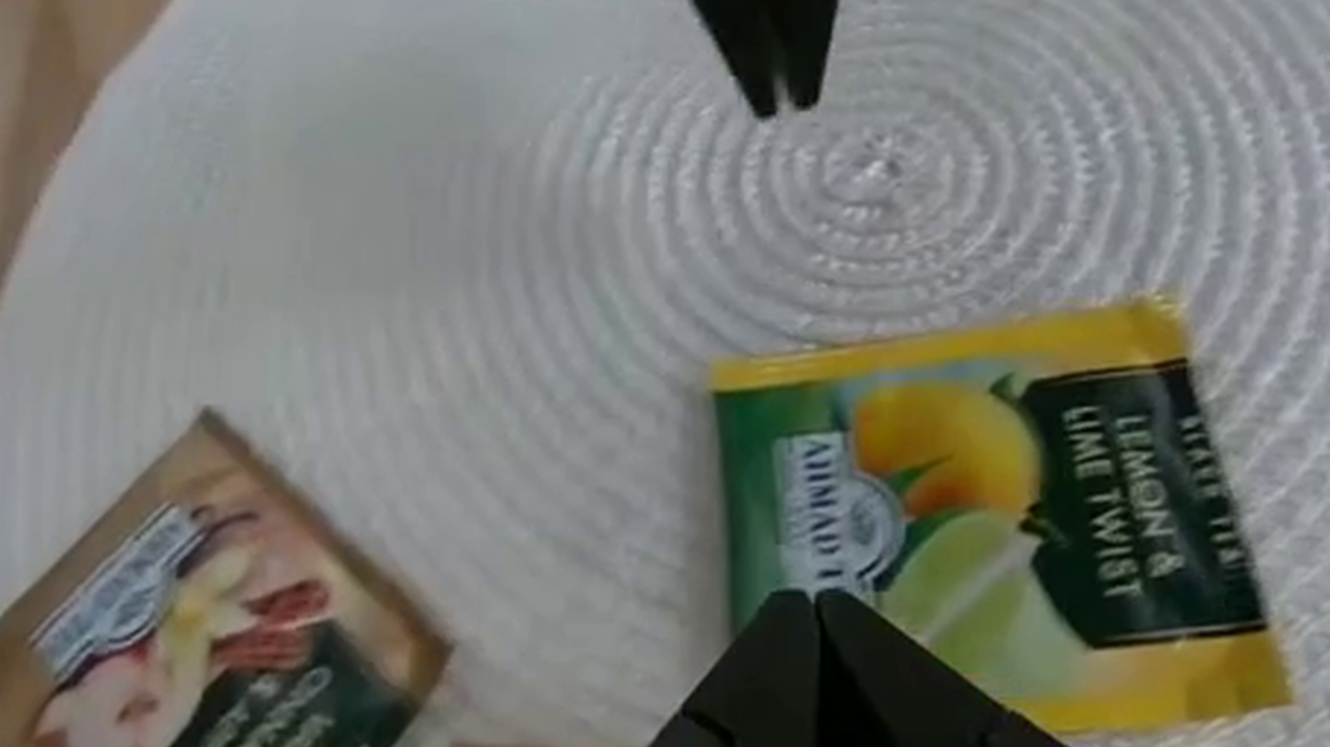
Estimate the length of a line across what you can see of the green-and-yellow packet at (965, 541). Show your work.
Real span ≈ 7.4 cm
Endpoints: (727, 579), (1230, 500)
Apparent span = √((1230 − 727)² + (579 − 500)²) = 509 px
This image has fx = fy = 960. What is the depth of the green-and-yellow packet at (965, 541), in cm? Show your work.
Distance = focal length × real span ÷ apparent span = 960 × 7.4 ÷ 509 = 14.0 cm
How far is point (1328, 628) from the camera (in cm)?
12.8
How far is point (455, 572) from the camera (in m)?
0.155
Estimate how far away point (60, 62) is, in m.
0.237
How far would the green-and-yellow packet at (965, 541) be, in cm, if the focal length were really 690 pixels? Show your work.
Distance = focal length × real span ÷ apparent span = 690 × 7.4 ÷ 509 = 10.0 cm
